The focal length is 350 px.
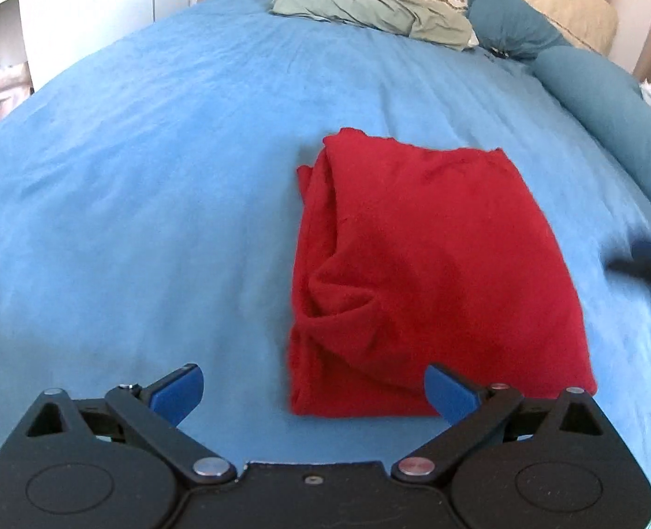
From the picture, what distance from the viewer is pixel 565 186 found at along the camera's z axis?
40.0 centimetres

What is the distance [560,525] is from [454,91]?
2.186ft

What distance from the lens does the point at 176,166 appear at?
0.282 m

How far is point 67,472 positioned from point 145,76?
0.533m

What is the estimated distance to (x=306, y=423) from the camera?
0.166m

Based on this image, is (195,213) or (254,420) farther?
(195,213)

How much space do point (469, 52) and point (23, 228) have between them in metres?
1.177

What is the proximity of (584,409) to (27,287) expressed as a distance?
12.11 inches

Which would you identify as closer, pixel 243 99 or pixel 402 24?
pixel 243 99

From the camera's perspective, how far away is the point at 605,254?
12.56 inches

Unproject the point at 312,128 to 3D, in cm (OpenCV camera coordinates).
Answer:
(-1.3, -14.8, 35.7)

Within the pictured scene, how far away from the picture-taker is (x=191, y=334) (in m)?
0.187

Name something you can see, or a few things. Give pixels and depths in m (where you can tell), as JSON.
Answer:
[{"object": "red garment", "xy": [434, 282]}, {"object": "blue bedspread", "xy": [130, 197], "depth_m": 0.249}]

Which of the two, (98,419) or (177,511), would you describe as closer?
(177,511)

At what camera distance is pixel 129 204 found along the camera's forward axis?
24.5 centimetres

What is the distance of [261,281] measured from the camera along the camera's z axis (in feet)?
0.719

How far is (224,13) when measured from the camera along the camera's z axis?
75.0 centimetres

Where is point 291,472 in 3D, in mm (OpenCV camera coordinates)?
(-6, 40, 58)
